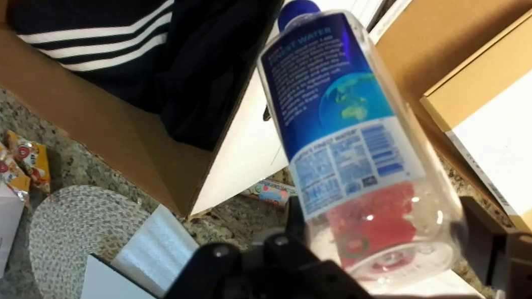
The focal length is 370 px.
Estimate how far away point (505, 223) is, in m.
0.500
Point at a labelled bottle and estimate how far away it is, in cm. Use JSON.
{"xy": [379, 200], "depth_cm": 13.6}
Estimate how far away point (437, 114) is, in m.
0.437
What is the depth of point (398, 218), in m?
0.136
